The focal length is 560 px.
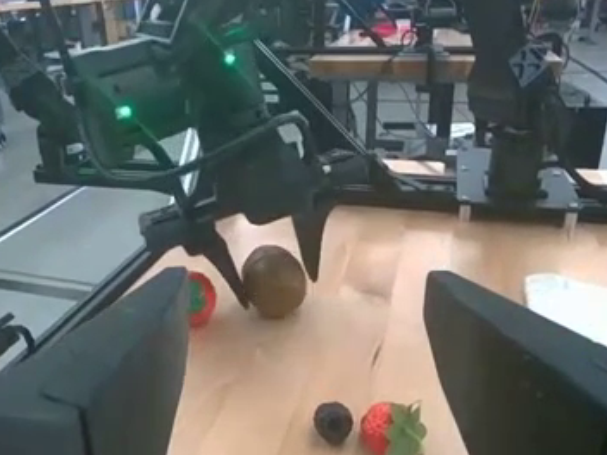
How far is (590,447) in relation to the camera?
66 millimetres

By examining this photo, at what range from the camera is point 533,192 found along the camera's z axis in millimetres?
633

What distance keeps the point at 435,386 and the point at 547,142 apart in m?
0.35

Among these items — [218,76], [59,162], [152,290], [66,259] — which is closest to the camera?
[152,290]

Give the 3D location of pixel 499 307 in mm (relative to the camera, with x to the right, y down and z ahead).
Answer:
(31, 13, 91)

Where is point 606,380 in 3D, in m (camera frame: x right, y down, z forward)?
(0.035, 0.018, 0.069)

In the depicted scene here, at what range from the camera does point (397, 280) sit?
1.693 feet

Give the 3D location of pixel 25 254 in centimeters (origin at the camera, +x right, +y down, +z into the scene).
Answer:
(-123.5, 11.8, 236.4)

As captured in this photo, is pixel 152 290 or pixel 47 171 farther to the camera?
pixel 47 171

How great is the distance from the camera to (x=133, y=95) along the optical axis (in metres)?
0.36

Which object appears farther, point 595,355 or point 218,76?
point 218,76

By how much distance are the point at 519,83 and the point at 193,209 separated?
358 mm

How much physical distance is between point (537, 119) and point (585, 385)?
0.59m

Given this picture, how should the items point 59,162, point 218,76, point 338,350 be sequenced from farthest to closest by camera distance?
point 59,162 > point 338,350 > point 218,76

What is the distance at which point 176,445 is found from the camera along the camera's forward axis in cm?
33.3

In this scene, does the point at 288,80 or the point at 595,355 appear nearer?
the point at 595,355

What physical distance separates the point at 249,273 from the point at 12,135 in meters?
4.53

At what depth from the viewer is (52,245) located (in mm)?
2434

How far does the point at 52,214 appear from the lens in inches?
109.64

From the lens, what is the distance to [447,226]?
0.62 meters

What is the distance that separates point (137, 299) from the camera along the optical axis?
0.289 feet

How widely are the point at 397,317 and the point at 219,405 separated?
0.550ft
